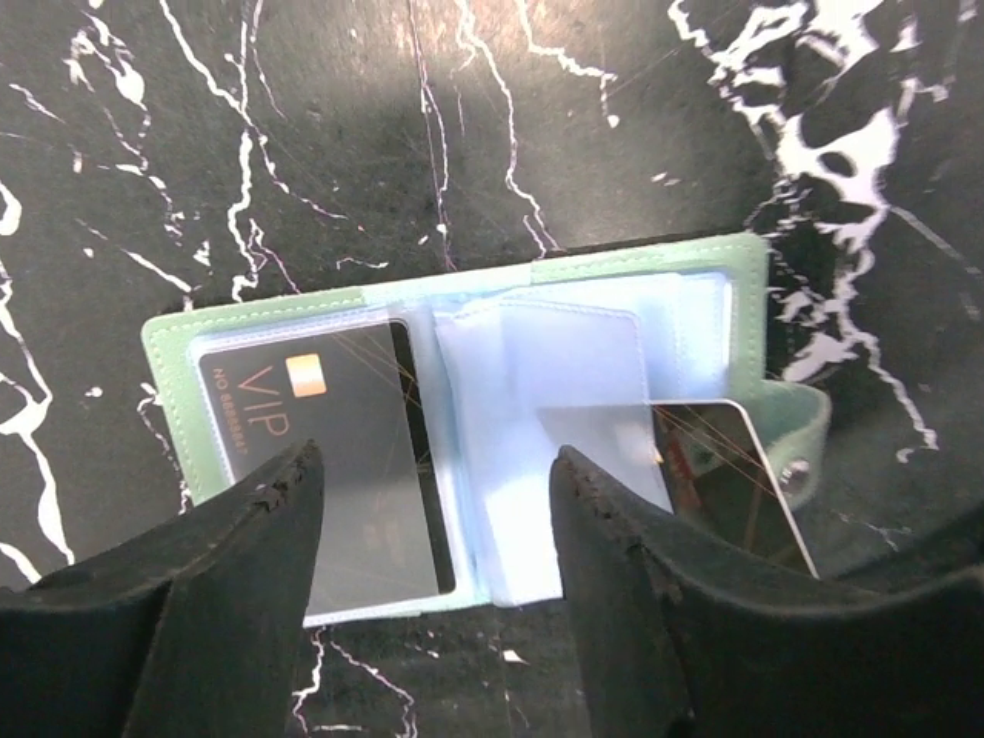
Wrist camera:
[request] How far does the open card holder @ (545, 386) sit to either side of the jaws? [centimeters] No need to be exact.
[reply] Right: 3 centimeters
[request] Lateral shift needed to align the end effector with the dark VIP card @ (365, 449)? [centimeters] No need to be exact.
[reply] Left: 2 centimeters
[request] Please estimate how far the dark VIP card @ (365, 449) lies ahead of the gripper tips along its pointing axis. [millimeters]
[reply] 18 millimeters
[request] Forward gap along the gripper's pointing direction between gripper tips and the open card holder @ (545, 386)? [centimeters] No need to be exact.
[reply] 3 centimeters
